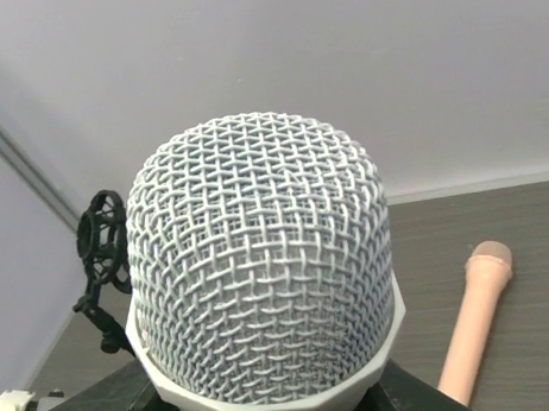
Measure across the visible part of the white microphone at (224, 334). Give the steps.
Actual span: about 4.9 cm
Edges: (127, 334), (396, 334)
Span in pixels = 396 - 127 = 269 px
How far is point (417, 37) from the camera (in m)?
0.607
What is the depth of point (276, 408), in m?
0.083
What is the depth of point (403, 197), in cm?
75.3
